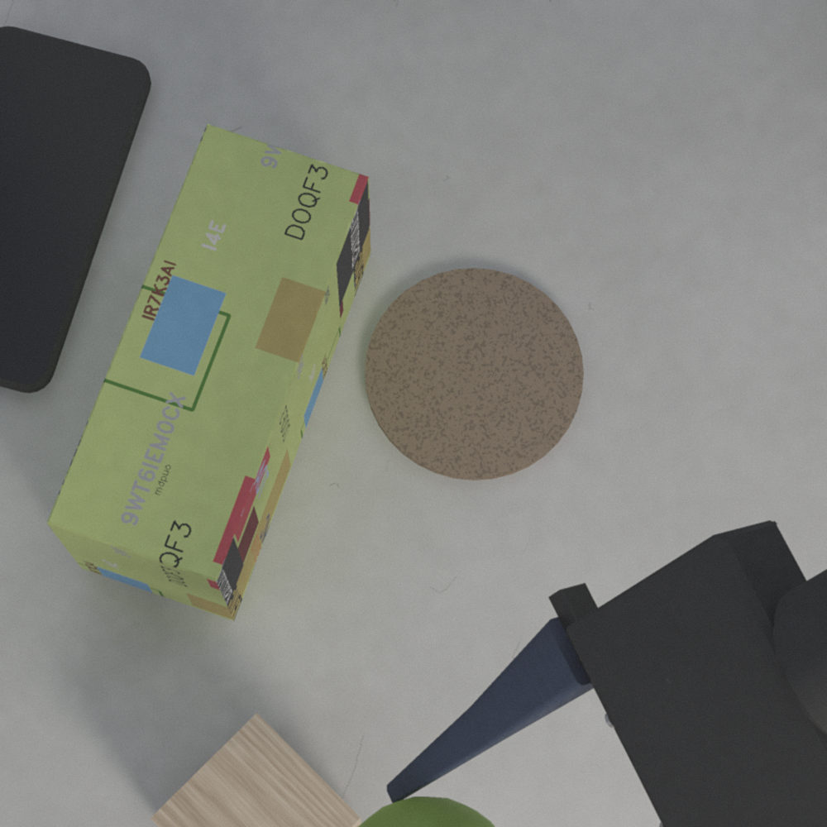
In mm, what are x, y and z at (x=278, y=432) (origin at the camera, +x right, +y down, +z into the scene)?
(-50, 7, 753)

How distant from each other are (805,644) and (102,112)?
1.465ft

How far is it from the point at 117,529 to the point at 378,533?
12.9 cm

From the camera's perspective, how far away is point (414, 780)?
2.108ft

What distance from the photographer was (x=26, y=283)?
0.836 metres

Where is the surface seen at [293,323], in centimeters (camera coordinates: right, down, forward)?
(-4.5, -3.3, 74.9)

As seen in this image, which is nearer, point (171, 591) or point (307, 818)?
point (307, 818)

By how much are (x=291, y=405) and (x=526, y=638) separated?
13.7 cm

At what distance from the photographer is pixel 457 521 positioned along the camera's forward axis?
820 mm

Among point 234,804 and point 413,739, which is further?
point 413,739

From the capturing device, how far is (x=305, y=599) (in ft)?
2.660

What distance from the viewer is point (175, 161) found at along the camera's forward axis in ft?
2.819

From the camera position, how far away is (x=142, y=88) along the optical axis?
859 mm

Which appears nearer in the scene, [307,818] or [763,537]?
[763,537]

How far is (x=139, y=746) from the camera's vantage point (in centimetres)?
79.5

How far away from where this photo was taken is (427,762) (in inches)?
25.11

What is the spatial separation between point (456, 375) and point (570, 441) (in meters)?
0.054
